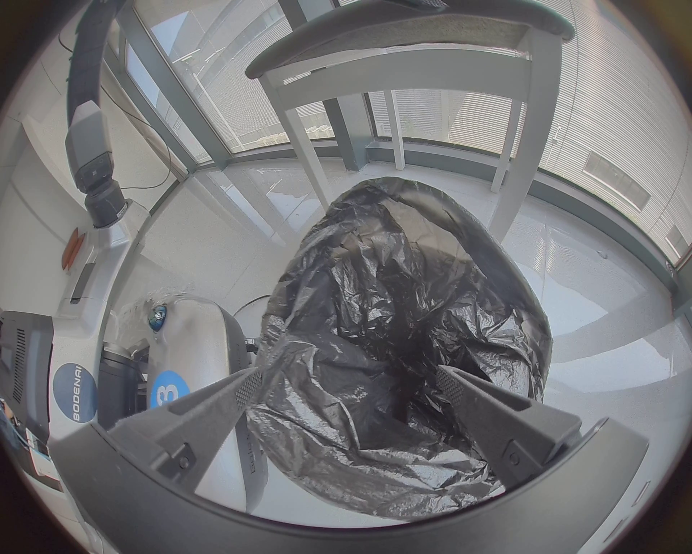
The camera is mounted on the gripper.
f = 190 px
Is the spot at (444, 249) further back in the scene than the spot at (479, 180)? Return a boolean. False
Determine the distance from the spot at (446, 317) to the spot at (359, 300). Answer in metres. 0.074 metres
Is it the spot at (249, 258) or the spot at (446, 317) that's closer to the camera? The spot at (446, 317)
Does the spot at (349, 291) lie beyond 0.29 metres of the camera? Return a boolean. False
